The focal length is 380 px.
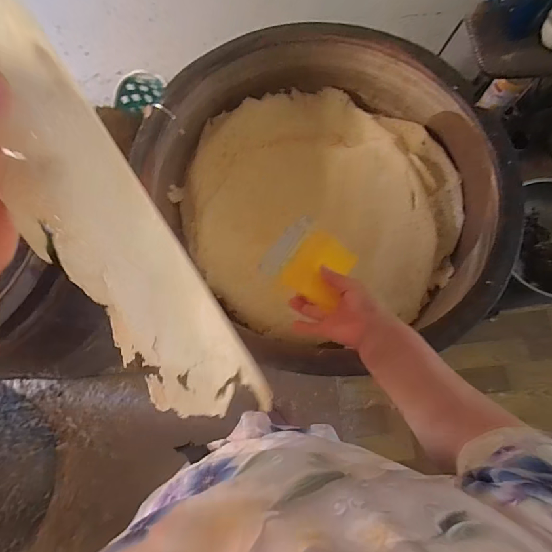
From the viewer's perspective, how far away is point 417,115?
0.841m

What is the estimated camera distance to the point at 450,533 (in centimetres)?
20.7

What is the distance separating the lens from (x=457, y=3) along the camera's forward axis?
1.158 m

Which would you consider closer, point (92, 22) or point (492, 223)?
point (492, 223)

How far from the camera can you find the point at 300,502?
0.260m

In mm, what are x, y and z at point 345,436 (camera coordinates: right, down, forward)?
(235, 540, 1280)

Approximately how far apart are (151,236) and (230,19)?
4.022ft

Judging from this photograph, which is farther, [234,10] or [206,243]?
[234,10]

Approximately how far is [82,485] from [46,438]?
0.653 ft

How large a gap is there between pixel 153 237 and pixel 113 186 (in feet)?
0.132

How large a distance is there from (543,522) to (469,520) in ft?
0.121

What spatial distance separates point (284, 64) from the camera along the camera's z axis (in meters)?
0.814

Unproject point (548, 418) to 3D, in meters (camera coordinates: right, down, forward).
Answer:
(0.958, 0.501, 1.336)

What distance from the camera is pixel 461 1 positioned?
1.147m

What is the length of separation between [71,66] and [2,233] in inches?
53.72

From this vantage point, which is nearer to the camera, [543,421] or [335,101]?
[335,101]

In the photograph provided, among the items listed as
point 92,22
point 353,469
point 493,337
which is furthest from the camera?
point 493,337

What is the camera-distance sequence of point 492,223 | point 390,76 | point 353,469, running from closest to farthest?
point 353,469 → point 492,223 → point 390,76

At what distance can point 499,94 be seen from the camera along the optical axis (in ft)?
4.121

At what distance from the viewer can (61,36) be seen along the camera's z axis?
1158mm

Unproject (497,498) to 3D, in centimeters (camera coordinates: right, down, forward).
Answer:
(14.3, 14.4, 24.5)

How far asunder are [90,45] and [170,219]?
810 millimetres

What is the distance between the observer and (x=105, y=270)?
0.215 m
